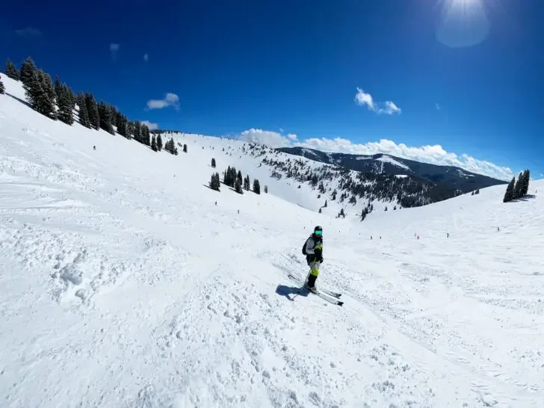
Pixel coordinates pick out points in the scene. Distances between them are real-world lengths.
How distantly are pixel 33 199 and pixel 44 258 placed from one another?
758 centimetres

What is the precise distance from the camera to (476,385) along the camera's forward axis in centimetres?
693

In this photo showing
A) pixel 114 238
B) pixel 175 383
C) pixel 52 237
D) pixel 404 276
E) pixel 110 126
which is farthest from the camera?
pixel 110 126

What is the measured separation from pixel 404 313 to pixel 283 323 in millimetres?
6838

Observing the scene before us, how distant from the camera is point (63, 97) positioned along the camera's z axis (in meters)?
50.5

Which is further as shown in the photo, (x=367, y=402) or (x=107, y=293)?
(x=107, y=293)

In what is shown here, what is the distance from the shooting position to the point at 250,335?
24.5ft

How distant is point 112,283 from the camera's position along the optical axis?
329 inches

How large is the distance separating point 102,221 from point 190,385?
11320 mm

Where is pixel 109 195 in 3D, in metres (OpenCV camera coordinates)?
(-13.87, -0.73, 20.06)

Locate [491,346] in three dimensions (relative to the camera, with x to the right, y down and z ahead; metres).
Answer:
(8.58, 5.57, 9.20)

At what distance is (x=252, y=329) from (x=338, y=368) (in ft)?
9.29

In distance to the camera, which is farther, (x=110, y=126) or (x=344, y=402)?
(x=110, y=126)

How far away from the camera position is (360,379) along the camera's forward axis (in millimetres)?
6672

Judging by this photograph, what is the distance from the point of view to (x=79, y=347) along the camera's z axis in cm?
595

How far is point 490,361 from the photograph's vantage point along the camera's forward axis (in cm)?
828

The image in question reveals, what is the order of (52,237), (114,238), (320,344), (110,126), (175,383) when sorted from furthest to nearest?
(110,126) → (114,238) → (52,237) → (320,344) → (175,383)

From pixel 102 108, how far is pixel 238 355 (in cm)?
8659

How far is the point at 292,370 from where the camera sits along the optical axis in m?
6.54

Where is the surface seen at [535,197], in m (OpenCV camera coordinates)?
(60.99, -1.47, 54.44)

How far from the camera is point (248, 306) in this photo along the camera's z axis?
8.90 m

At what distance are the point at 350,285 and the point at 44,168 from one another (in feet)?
84.2
